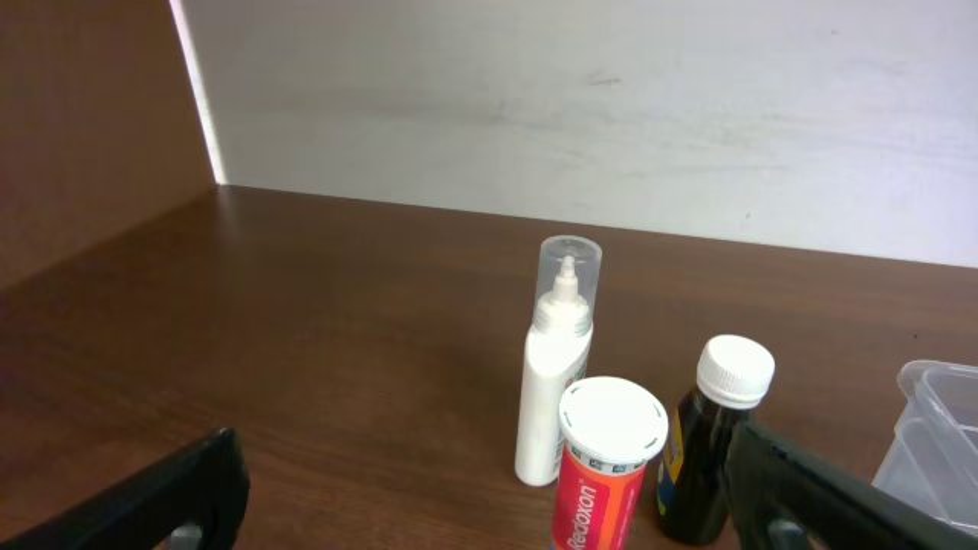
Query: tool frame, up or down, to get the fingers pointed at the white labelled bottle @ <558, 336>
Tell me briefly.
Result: Move down.
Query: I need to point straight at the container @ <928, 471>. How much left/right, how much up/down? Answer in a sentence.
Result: Aiming the tool tip at the container @ <928, 471> without moving forward requires 7.8 inches to the right and 4.1 inches down.
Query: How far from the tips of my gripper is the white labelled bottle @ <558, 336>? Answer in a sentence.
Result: Distance from the claw tips to the white labelled bottle @ <558, 336> is estimated at 5.9 inches.
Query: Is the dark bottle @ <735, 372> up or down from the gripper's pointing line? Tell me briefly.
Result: The gripper should go down.
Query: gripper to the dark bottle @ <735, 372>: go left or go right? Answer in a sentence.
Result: For alignment with the dark bottle @ <735, 372>, the direction of travel is right.
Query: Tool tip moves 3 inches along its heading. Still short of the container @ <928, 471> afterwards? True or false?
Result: true
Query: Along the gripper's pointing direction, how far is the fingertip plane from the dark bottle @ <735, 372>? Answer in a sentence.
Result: Moving straight along its axis, the tool tip reaches the level of the dark bottle @ <735, 372> after 4.1 inches.
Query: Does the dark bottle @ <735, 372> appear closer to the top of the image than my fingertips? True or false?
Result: True.
